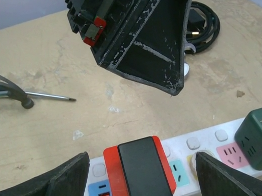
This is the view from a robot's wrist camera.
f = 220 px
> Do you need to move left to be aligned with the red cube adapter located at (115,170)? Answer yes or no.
Yes.
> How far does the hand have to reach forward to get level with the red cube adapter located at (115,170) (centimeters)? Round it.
About 2 cm.
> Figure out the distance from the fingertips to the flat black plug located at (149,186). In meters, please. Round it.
About 0.02 m.
